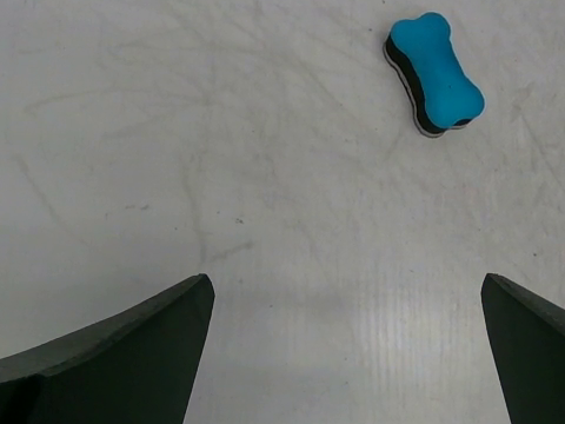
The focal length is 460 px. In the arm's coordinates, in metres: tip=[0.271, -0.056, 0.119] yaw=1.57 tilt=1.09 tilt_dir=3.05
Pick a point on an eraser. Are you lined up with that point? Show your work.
Eraser: at (446, 100)
Where the gripper would land, going straight down: (313, 301)
Error right in the picture ~ 0.075 m
Error up in the picture ~ 0.117 m
Picture right, in the arm's axes = (cos(yaw), sin(yaw)) = (cos(1.57), sin(1.57)) = (0.001, 1.000)
Picture up, in the arm's axes = (-sin(yaw), cos(yaw)) = (-1.000, 0.001)
Move = error right * picture right + error up * picture up = 0.075 * (0.001, 1.000) + 0.117 * (-1.000, 0.001) = (-0.117, 0.075) m
Target = tip + move = (0.271, -0.056) + (-0.117, 0.075) = (0.154, 0.019) m
Distance to move = sqrt((-0.117)**2 + 0.075**2) = 0.139 m
Lined up (within 0.02 m)? 0.139 >= 0.02, so no
